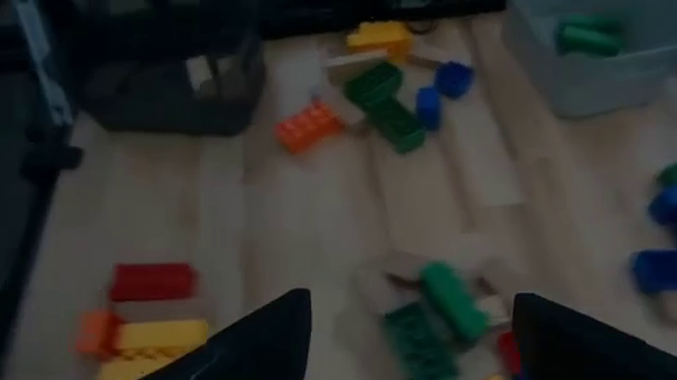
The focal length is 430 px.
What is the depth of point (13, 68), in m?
0.533
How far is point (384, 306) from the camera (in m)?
0.346
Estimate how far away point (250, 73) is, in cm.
45.5
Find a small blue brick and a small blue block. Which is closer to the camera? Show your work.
Small blue brick: pixel (668, 270), depth ≈ 34.6 cm
Small blue block: pixel (454, 76), depth ≈ 47.5 cm
Depths: 34.6 < 47.5
Closer: small blue brick
